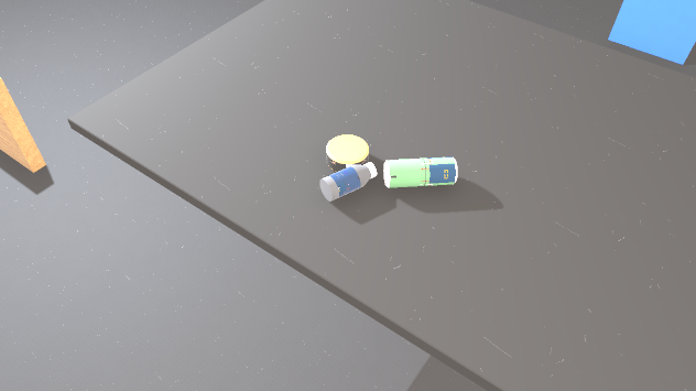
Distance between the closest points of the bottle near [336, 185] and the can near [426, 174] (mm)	15 mm
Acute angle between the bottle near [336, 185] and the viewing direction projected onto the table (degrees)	56°
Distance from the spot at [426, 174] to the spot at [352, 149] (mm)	156 mm
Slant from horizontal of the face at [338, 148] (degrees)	0°
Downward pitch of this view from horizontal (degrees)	47°
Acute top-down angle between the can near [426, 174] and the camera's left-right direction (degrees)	5°
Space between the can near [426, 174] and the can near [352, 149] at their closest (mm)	39 mm
